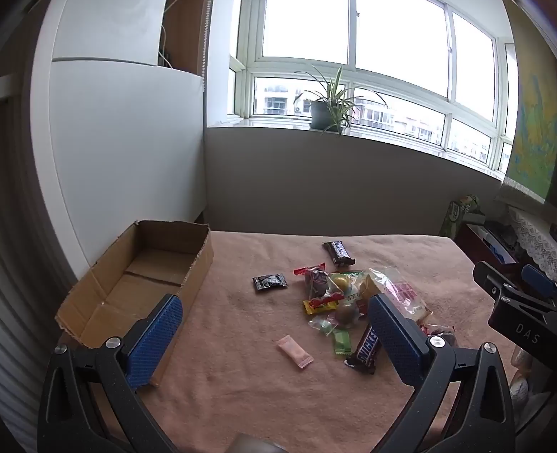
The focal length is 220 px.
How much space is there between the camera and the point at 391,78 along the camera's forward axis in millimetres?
1161

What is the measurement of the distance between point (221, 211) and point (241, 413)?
0.795m

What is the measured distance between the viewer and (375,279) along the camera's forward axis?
0.933ft

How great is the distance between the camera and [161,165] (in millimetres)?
497

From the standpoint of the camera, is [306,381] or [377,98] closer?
[306,381]

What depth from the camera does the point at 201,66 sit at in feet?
1.946

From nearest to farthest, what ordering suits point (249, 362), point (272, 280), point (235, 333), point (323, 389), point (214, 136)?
1. point (323, 389)
2. point (249, 362)
3. point (235, 333)
4. point (272, 280)
5. point (214, 136)

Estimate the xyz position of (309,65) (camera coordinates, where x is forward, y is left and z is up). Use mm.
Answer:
(1179, -210, 1081)

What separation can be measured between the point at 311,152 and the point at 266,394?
2.432 feet

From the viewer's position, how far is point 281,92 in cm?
131.7

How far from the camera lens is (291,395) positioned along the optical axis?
19.0 cm

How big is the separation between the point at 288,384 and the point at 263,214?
724 mm

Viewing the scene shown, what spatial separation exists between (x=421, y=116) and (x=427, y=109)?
0.097 m

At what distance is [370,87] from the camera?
1220 mm

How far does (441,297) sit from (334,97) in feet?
2.566

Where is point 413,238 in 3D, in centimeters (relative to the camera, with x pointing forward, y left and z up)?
(46.8, -33.2, -2.9)

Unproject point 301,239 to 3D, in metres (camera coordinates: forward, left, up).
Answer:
(0.448, -0.046, -0.027)

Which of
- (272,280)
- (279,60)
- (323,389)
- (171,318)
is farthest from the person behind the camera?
(279,60)

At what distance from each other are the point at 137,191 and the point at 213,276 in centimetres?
26.4

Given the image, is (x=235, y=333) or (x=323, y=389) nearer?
(x=323, y=389)

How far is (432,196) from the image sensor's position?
809 mm

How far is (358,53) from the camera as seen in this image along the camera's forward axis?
1112 millimetres

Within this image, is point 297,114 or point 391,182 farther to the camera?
point 297,114
